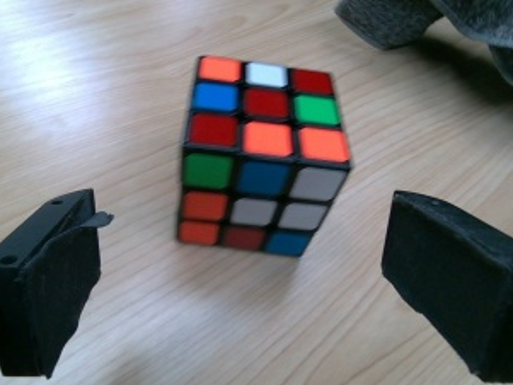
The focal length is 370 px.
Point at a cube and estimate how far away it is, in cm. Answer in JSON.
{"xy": [261, 154], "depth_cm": 11.8}
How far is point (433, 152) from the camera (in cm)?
21.4
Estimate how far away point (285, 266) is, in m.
0.159
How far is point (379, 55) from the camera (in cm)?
27.6
